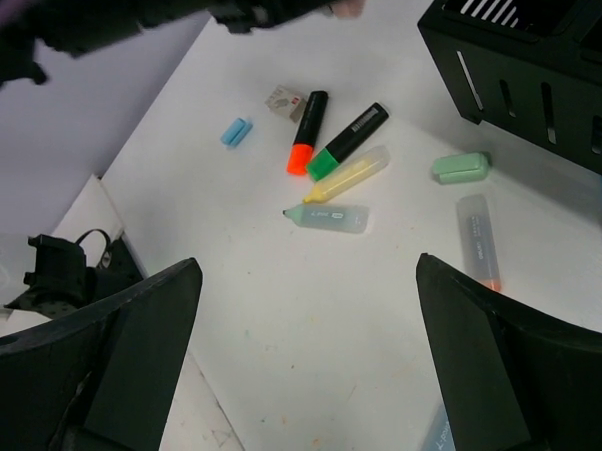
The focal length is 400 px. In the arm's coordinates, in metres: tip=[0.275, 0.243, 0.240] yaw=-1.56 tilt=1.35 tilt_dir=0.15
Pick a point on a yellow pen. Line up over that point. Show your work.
Yellow pen: at (350, 175)
Going straight down, the gripper lands at: (455, 334)
Gap right in the image ≈ -0.078 m
Gap up in the image ≈ 0.162 m
Image right, in the arm's axes = (cos(yaw), sin(yaw)) = (cos(-1.56), sin(-1.56)) = (0.011, -1.000)
Image up, in the arm's axes = (-sin(yaw), cos(yaw)) = (1.000, 0.011)
Move = gap right × image right + gap up × image up = -0.078 × (0.011, -1.000) + 0.162 × (1.000, 0.011) = (0.161, 0.080) m
Goal = tip + move = (0.275, 0.243) + (0.161, 0.080) = (0.436, 0.323) m
Length of the move = √(0.161² + 0.080²) = 0.180 m
Lined up before moving (within 0.02 m)? 0.180 ≥ 0.02, so no
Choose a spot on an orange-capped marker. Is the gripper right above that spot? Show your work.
Orange-capped marker: at (316, 106)
Going straight down, the gripper lands at: (455, 334)
Gap right in the image ≈ -0.114 m
Gap up in the image ≈ 0.261 m
Image right, in the arm's axes = (cos(yaw), sin(yaw)) = (cos(-1.56), sin(-1.56)) = (0.011, -1.000)
Image up, in the arm's axes = (-sin(yaw), cos(yaw)) = (1.000, 0.011)
Move = gap right × image right + gap up × image up = -0.114 × (0.011, -1.000) + 0.261 × (1.000, 0.011) = (0.260, 0.117) m
Goal = tip + move = (0.275, 0.243) + (0.260, 0.117) = (0.535, 0.360) m
Length of the move = √(0.260² + 0.117²) = 0.285 m
Lined up (within 0.02 m)? 0.285 ≥ 0.02, so no
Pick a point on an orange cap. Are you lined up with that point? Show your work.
Orange cap: at (301, 151)
Going straight down, the gripper lands at: (455, 334)
Gap right in the image ≈ -0.135 m
Gap up in the image ≈ 0.206 m
Image right, in the arm's axes = (cos(yaw), sin(yaw)) = (cos(-1.56), sin(-1.56)) = (0.011, -1.000)
Image up, in the arm's axes = (-sin(yaw), cos(yaw)) = (1.000, 0.011)
Move = gap right × image right + gap up × image up = -0.135 × (0.011, -1.000) + 0.206 × (1.000, 0.011) = (0.205, 0.137) m
Goal = tip + move = (0.275, 0.243) + (0.205, 0.137) = (0.480, 0.380) m
Length of the move = √(0.205² + 0.137²) = 0.247 m
Lined up (within 0.02 m)? 0.247 ≥ 0.02, so no
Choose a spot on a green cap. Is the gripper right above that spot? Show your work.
Green cap: at (323, 165)
Going straight down, the gripper lands at: (455, 334)
Gap right in the image ≈ -0.108 m
Gap up in the image ≈ 0.181 m
Image right, in the arm's axes = (cos(yaw), sin(yaw)) = (cos(-1.56), sin(-1.56)) = (0.011, -1.000)
Image up, in the arm's axes = (-sin(yaw), cos(yaw)) = (1.000, 0.011)
Move = gap right × image right + gap up × image up = -0.108 × (0.011, -1.000) + 0.181 × (1.000, 0.011) = (0.180, 0.110) m
Goal = tip + move = (0.275, 0.243) + (0.180, 0.110) = (0.455, 0.353) m
Length of the move = √(0.180² + 0.110²) = 0.211 m
Lined up (within 0.02 m)? 0.211 ≥ 0.02, so no
